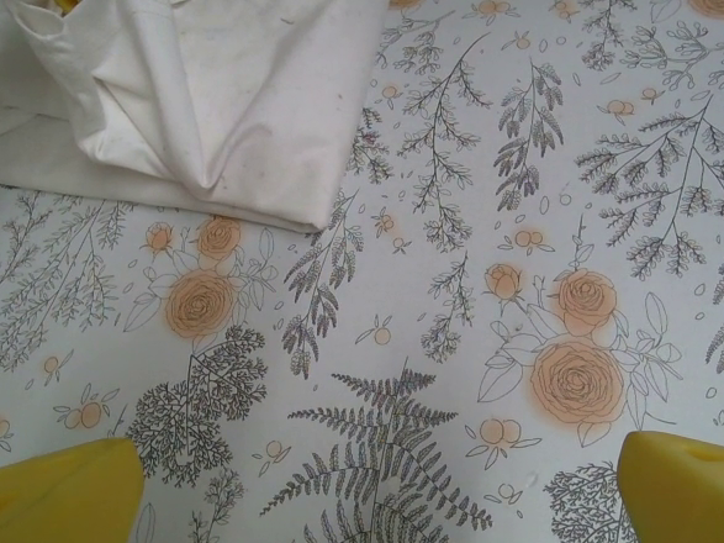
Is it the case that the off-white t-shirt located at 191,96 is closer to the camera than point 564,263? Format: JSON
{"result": false}
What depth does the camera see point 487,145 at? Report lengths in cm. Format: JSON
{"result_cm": 27.3}
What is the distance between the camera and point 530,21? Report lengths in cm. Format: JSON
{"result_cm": 30.8}
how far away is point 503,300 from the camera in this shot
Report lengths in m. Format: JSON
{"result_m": 0.232}
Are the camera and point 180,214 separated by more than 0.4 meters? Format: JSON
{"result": false}
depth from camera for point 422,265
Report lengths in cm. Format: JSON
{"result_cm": 24.8}
